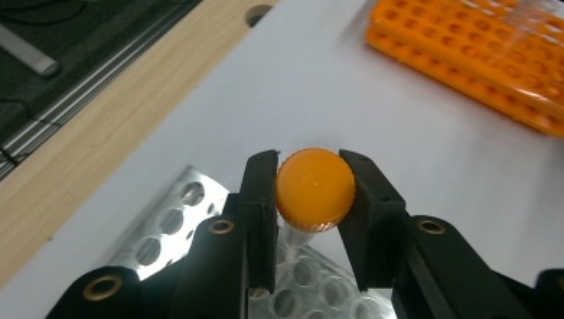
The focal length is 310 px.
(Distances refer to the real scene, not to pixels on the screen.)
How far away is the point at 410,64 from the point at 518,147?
145mm

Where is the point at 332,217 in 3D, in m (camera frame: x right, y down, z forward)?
(0.013, 0.015, 0.080)

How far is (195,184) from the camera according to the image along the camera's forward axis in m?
0.223

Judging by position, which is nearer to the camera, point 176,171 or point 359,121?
point 176,171

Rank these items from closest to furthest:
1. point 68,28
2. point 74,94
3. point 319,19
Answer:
point 319,19 → point 74,94 → point 68,28

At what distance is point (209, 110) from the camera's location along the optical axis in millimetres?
334

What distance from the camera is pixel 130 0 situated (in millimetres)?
1290

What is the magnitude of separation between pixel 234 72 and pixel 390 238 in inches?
12.32

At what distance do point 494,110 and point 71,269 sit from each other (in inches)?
17.84

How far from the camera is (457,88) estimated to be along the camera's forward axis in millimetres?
347

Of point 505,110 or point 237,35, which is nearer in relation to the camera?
point 505,110

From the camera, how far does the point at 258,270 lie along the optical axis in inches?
3.07

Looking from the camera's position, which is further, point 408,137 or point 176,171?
point 408,137

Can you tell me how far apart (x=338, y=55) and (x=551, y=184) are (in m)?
0.261

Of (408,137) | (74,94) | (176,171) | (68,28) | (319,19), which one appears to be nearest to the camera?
(176,171)

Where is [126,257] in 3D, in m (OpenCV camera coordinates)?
(-0.102, 0.064, 0.203)

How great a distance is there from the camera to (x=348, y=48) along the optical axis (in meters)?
0.376

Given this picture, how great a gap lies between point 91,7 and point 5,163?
0.701 metres

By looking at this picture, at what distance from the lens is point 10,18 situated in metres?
1.217

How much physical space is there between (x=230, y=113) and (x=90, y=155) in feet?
0.509

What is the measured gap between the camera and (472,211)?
0.305 m

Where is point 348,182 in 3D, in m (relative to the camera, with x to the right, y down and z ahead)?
(0.017, 0.006, 0.083)

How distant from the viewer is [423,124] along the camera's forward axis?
34.0 cm
